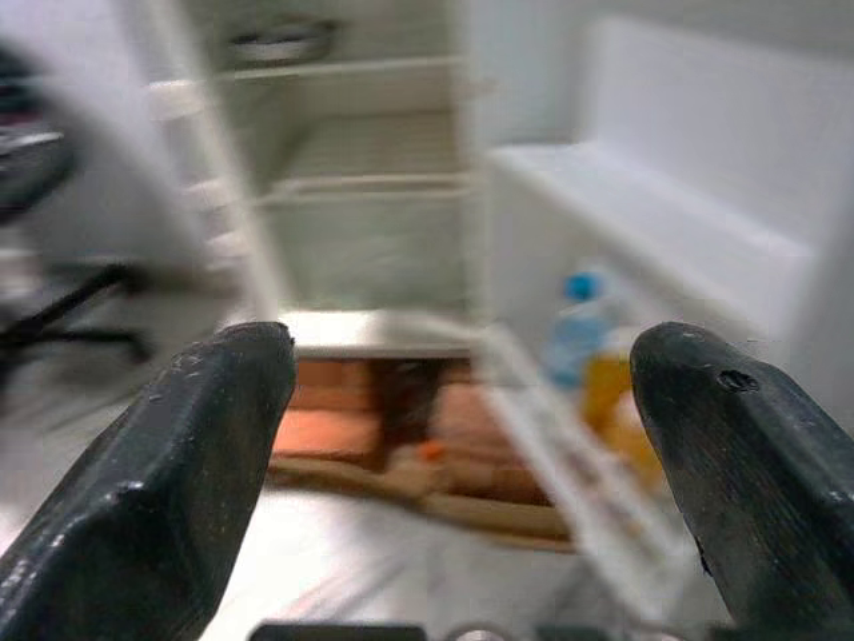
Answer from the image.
Operator: After a pan to centre the bottle located at (579,330) that goes twice as far as needed, on which side of centre does the bottle located at (579,330) end up, right or left? Answer in JSON.
Robot: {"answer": "left"}
Operator: Turning the image 90 degrees clockwise, in which half would the blue cap located at (582,286) land, bottom or top? Answer in JSON.
Robot: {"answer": "bottom"}
Operator: To shove the blue cap located at (582,286) toward the middle of the image, which side of it do you press on, left or right? Answer in JSON.
Robot: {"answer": "right"}
